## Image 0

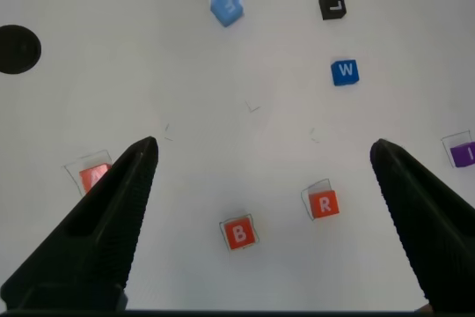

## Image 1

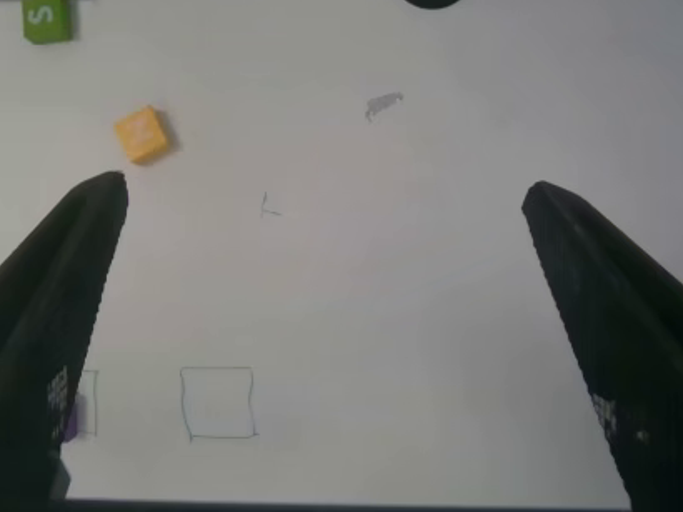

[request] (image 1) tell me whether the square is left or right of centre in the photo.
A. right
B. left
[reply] B.
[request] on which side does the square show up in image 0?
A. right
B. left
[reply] A.
